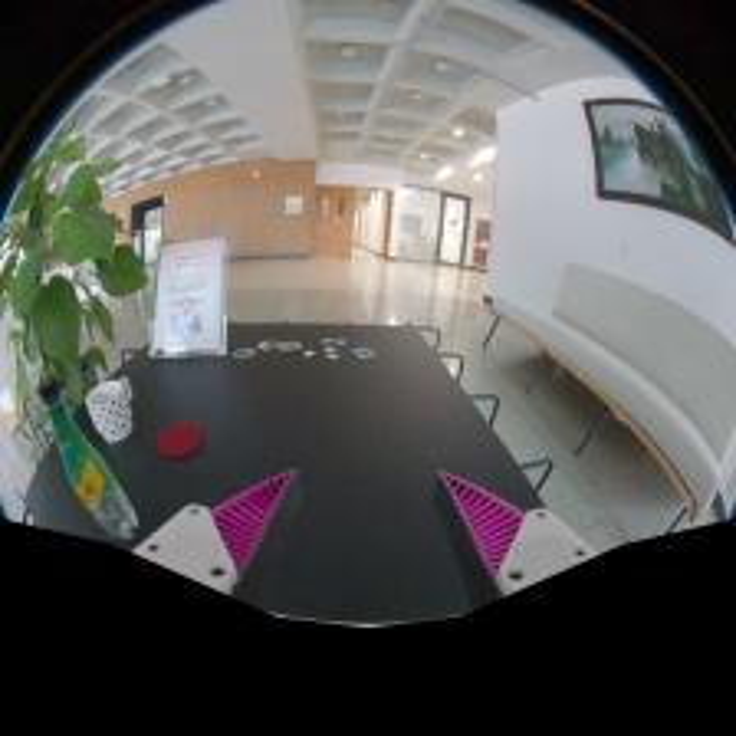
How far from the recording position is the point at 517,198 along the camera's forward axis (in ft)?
8.38

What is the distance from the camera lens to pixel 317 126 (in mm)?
3785

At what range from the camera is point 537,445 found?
1.08m

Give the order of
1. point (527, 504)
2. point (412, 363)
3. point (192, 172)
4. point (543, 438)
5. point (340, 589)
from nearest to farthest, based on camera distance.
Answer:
point (340, 589) < point (527, 504) < point (412, 363) < point (543, 438) < point (192, 172)

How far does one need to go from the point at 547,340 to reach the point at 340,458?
1.41m

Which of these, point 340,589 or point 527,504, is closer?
point 340,589

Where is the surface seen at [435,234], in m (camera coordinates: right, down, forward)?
(1.613, -3.186, 6.295)

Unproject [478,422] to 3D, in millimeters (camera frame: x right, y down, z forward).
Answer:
(208, 105, 513)

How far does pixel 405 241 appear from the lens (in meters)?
6.37

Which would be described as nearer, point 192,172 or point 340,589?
point 340,589

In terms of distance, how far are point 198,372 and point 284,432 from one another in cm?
30.8

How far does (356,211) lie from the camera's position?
637.7 centimetres

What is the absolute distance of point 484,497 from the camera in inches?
4.51

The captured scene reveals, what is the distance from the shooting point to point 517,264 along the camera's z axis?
2777 mm

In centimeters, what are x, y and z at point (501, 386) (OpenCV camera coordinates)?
(79.0, 11.3, 158.7)

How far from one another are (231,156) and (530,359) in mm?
7120

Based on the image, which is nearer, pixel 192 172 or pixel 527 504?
pixel 527 504

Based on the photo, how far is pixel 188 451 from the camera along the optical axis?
1.183 ft

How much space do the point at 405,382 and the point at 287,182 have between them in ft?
22.98

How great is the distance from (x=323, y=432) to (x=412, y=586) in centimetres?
28.3

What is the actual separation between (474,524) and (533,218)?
3.26 meters

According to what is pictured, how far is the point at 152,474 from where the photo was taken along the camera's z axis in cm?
30.1

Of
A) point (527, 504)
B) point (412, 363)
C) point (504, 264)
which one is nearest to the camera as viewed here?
point (527, 504)
